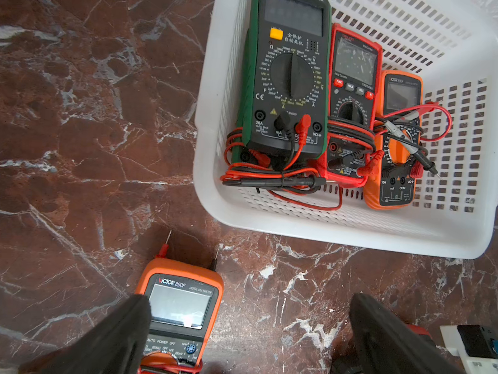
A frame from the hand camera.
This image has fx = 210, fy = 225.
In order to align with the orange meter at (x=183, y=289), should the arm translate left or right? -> In the photo, the orange meter at (x=183, y=289) is found to the left of the gripper.
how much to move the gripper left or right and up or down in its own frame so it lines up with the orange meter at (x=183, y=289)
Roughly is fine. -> In the gripper's frame, pointing the fingers straight at the orange meter at (x=183, y=289) calls for a shift of 6 centimeters to the left and 9 centimeters down.
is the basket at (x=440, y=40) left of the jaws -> No.
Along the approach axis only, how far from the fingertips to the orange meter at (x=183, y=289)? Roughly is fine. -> The along-axis distance from the fingertips to the orange meter at (x=183, y=289) works out to 8 centimeters.
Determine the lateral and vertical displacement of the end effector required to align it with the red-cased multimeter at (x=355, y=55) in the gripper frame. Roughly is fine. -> The sideways and vertical offset from the gripper's axis to the red-cased multimeter at (x=355, y=55) is 13 centimeters to the right and 11 centimeters up.
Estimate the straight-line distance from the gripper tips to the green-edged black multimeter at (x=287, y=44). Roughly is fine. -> From the end effector fingertips to the green-edged black multimeter at (x=287, y=44) it is 21 centimeters.
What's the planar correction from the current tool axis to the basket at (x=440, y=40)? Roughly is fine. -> To line the gripper up with the basket at (x=440, y=40) in its own frame, it should move 24 centimeters to the right and 12 centimeters up.
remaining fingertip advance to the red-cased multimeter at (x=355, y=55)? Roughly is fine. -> Moving straight along its axis, the tool tip reaches the level of the red-cased multimeter at (x=355, y=55) after 23 centimeters.
